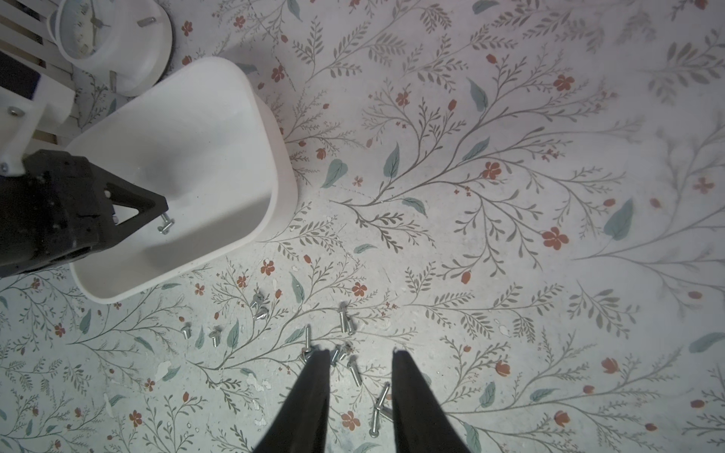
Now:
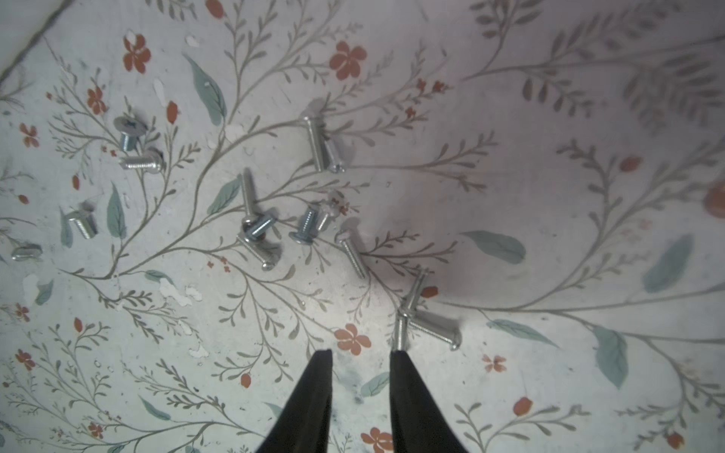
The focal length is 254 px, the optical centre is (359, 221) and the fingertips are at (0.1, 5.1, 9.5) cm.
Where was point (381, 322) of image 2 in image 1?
[366, 411]
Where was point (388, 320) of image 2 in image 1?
[369, 411]
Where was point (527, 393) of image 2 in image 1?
out of view
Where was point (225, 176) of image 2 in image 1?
[297, 325]
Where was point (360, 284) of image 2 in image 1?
[357, 389]
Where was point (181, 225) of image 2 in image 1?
[269, 346]
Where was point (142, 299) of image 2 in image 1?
[234, 384]
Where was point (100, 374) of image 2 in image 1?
[188, 433]
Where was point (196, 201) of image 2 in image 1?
[280, 335]
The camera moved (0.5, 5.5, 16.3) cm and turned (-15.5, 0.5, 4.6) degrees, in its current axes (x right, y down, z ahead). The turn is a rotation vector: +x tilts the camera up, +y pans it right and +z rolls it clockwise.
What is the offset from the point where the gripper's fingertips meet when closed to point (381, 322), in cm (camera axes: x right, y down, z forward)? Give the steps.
Match in image 1: (366, 411)
Lens distortion: small
Corrected for the turn = (366, 411) rotated by (15.5, -0.5, -4.6) degrees = (374, 319)
Shift in x = 374 - 381 = -7 px, too small to triangulate
Depth ~ 13.0 cm
Right of the camera ~ 1.2 cm
Down from the camera ~ 4.8 cm
Offset = (right, down, depth) - fingertips = (1.2, 4.8, 13.0) - (0.1, 5.1, 9.5) = (1.1, -0.3, 3.5) cm
Would closing now pinch that exact spot? no
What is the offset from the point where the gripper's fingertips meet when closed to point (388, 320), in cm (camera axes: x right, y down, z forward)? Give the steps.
Match in image 1: (369, 411)
Lens distortion: small
Corrected for the turn = (369, 411) rotated by (15.5, -0.5, -4.6) degrees = (376, 319)
Shift in x = 376 - 388 = -12 px
Pixels from centre = 376 - 359 = 17 px
Depth = (focal length * move right - pixels from centre * move ahead) / shift = (254 * 0.5 - 17 * 16.3) / (-12) = (127 - 277.1) / (-12) = -150.1 / (-12) = 12.5 cm
Right of the camera ~ 1.4 cm
Down from the camera ~ 4.5 cm
Offset = (right, down, depth) - fingertips = (1.4, 4.5, 12.5) - (0.1, 5.1, 9.5) = (1.3, -0.6, 3.0) cm
Would closing now pinch that exact spot? no
